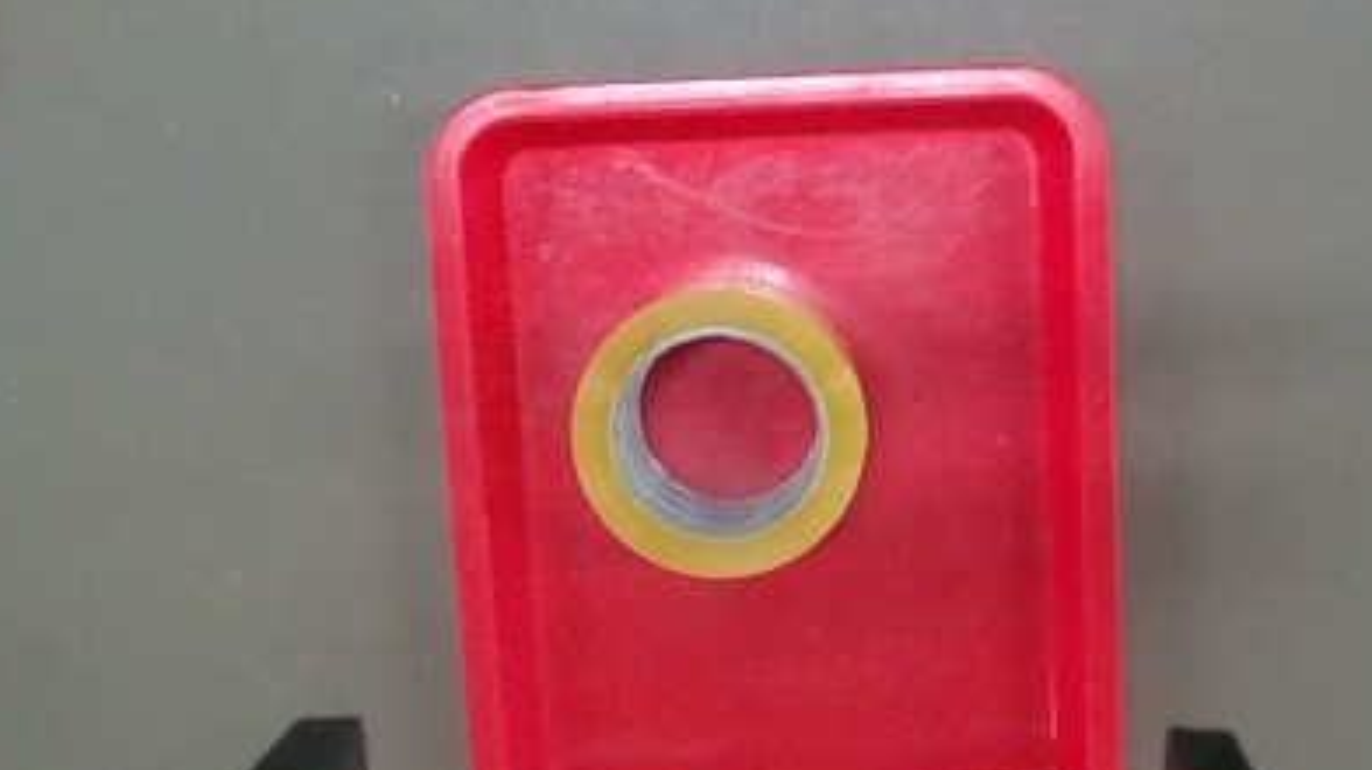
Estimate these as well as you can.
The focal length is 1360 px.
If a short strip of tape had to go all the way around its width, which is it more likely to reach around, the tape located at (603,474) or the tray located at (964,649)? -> the tape
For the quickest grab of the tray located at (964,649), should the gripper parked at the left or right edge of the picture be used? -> right
